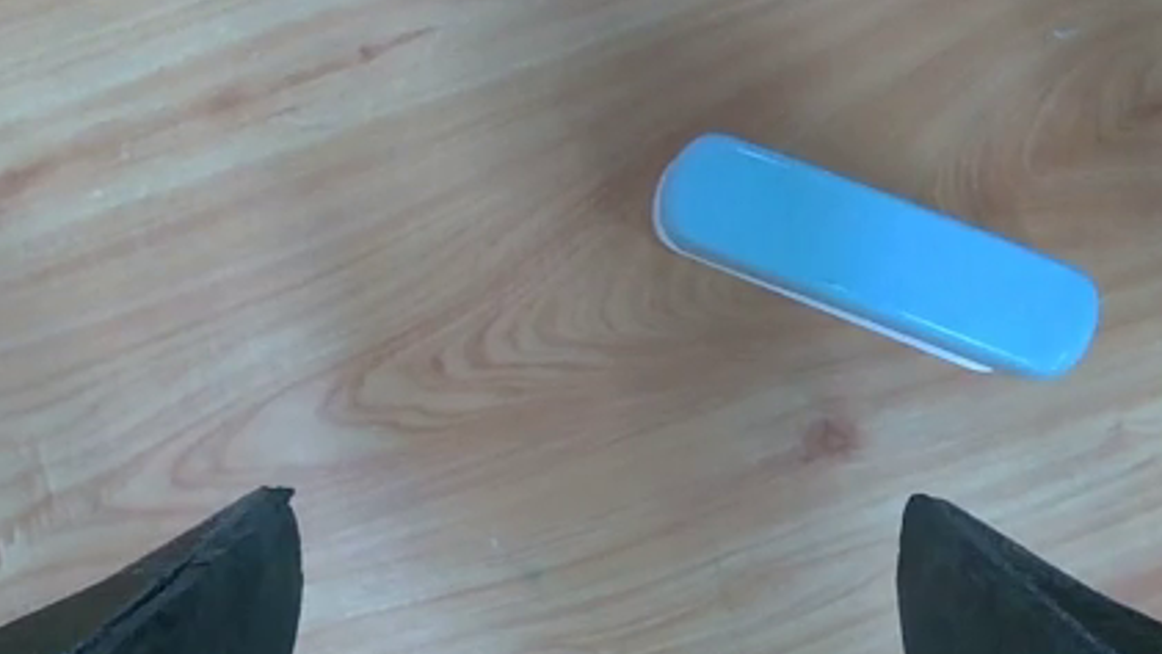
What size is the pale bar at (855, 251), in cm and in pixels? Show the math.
Actual size ≈ 10.5 cm
Edges: (664, 176), (1090, 344)
Size in the image = √((1090 - 664)² + (344 - 176)²) = 458 px
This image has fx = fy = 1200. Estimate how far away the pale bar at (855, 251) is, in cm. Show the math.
Distance = focal length · actual size / size in the image = 1200 · 10.5 / 458 = 27.5 cm
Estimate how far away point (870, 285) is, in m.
0.272
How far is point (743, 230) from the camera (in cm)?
26.8
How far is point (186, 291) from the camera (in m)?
0.304
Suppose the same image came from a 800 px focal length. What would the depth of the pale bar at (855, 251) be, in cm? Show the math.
Distance = focal length · actual size / size in the image = 800 · 10.5 / 458 = 18.3 cm
